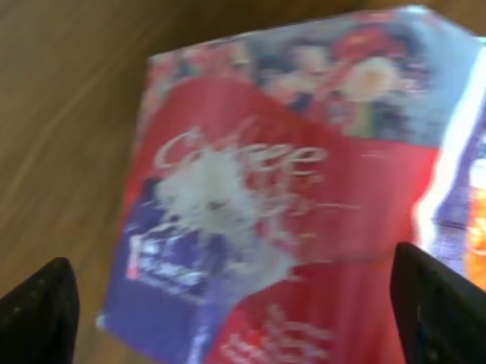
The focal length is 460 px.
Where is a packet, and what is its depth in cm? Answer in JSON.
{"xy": [315, 120], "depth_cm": 13.2}
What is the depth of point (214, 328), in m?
0.14
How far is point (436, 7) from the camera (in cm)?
22.7
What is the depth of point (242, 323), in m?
0.13
